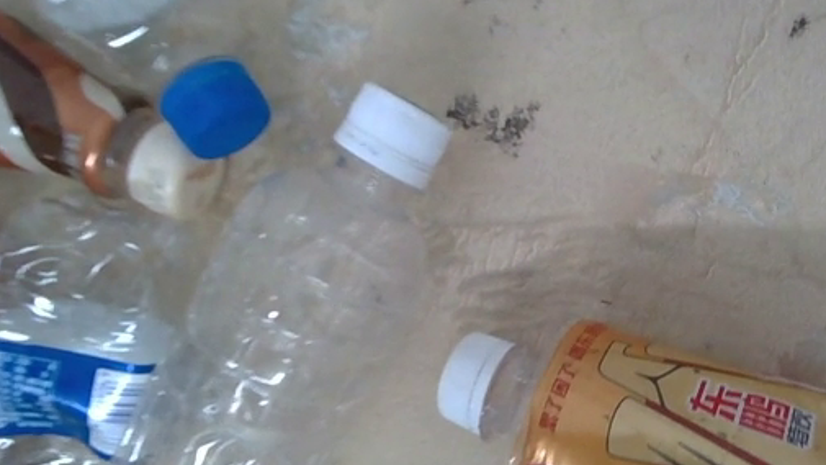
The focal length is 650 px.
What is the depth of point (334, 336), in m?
0.189
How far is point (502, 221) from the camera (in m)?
0.221
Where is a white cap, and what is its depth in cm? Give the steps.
Pixel: (386, 131)
Endpoints: (349, 111), (437, 160)
Size in the image = √((437 − 349)² + (160 − 111)²) = 101 px
Actual size ≈ 2.8 cm
Distance = focal length × actual size ÷ size in the image = 650 × 2.8 ÷ 101 = 18.0 cm
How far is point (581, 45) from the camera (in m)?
0.213
